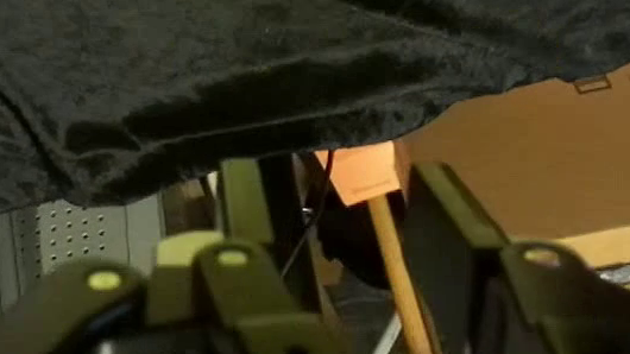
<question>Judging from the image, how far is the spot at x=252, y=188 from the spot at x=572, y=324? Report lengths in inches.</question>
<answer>About 2.5 in.</answer>
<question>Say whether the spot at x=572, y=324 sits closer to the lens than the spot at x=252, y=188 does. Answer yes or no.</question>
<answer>Yes.</answer>
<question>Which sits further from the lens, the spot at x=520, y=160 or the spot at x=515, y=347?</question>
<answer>The spot at x=520, y=160.</answer>
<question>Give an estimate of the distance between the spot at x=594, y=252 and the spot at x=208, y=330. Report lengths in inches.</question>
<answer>About 37.7 in.</answer>
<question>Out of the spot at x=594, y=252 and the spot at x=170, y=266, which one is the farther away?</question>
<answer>The spot at x=594, y=252.</answer>
